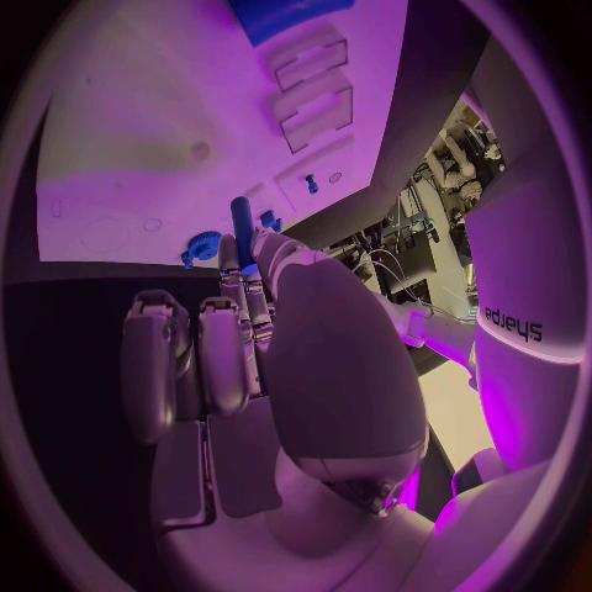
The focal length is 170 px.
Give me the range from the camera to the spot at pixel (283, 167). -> I'd say 18 centimetres.
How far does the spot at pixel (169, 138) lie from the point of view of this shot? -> Estimated at 9 centimetres.
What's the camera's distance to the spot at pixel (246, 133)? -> Looks like 12 centimetres.
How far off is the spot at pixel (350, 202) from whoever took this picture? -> It's 36 centimetres away.
